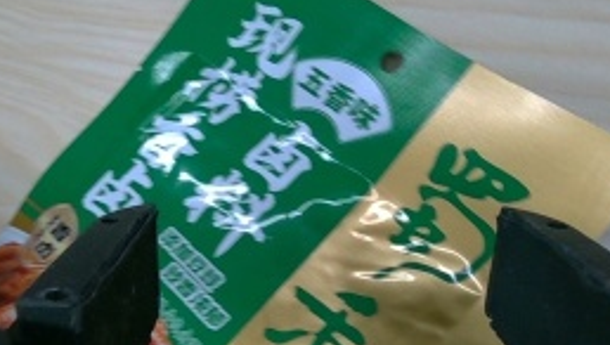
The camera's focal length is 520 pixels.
- pixel (580, 159) range from camera (cm): 15.4
- pixel (433, 121) depth from viewpoint (cm): 16.7
- pixel (247, 74) camera range (cm): 18.7
- pixel (457, 336) camera depth (cm): 14.5
- pixel (348, 128) z distance from camera (cm): 17.2
